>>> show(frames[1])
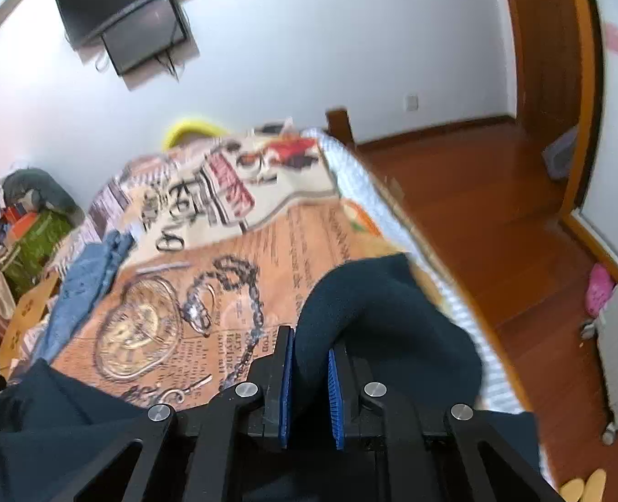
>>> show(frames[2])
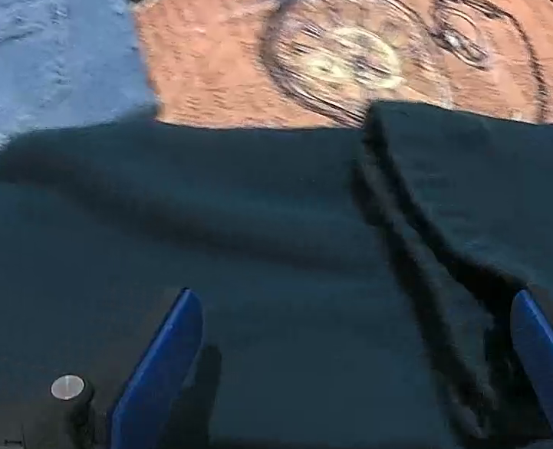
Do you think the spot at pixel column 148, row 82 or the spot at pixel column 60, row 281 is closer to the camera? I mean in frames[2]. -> the spot at pixel column 60, row 281
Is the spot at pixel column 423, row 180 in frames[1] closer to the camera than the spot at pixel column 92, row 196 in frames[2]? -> nope
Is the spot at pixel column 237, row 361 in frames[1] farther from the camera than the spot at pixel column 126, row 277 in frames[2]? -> yep
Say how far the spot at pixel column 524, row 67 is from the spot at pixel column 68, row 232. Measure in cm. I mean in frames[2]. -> around 33.0 cm
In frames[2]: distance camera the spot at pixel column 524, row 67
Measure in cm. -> around 31.3 cm
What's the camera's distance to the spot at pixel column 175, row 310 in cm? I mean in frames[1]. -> around 29.5 cm
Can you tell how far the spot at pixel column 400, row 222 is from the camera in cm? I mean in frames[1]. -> around 51.4 cm
